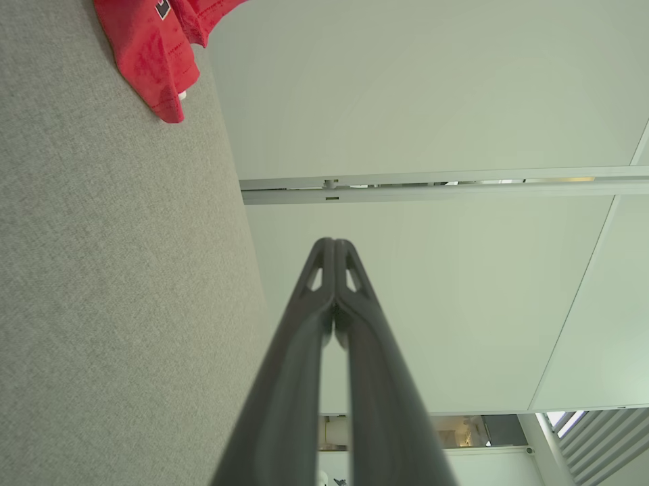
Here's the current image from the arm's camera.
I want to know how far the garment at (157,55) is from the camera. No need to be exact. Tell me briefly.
Along the camera's viewing axis, the garment at (157,55) is 0.21 m out.
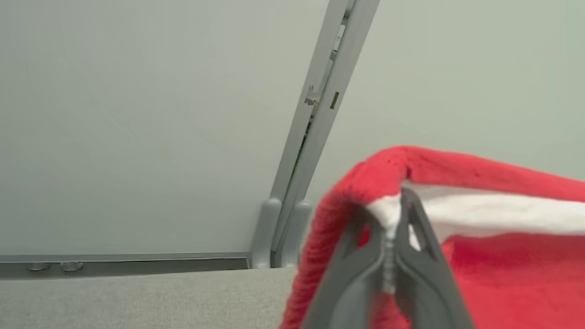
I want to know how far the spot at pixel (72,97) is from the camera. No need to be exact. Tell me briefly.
Along the camera's viewing axis, the spot at pixel (72,97) is 0.64 m out.
